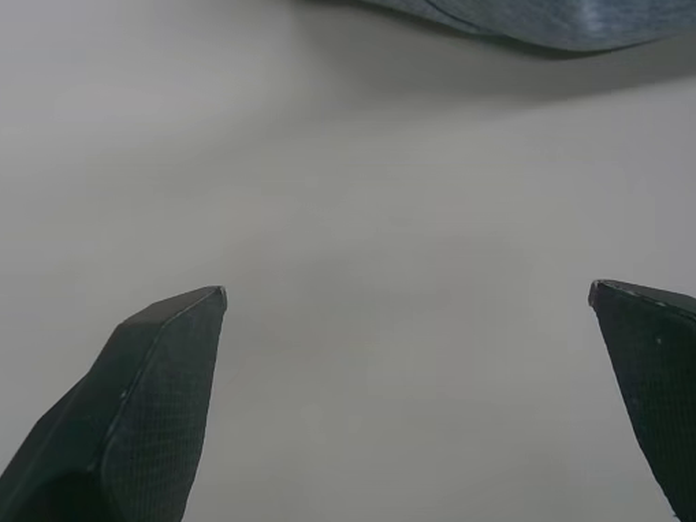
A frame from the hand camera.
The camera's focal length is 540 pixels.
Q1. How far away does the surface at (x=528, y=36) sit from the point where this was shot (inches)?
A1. about 7.0 inches

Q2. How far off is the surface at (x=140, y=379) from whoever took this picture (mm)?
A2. about 64 millimetres

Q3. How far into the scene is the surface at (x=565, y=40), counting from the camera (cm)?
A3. about 17.6 centimetres

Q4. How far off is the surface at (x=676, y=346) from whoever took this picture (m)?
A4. about 0.075 metres

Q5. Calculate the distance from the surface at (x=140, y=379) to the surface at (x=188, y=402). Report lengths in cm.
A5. about 1.7 centimetres

